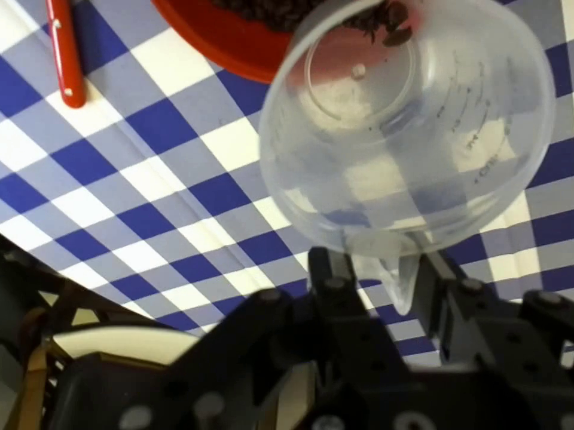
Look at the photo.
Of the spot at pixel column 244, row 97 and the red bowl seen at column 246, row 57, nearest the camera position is the red bowl seen at column 246, row 57.
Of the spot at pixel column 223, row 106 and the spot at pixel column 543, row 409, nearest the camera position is the spot at pixel column 543, row 409.
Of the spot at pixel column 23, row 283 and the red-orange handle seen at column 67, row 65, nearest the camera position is the red-orange handle seen at column 67, row 65.
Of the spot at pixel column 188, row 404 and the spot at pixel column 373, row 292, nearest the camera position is the spot at pixel column 188, row 404.
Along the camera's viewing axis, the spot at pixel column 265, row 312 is 4 inches out.
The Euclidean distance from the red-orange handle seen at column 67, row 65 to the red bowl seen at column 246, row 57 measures 5 inches.
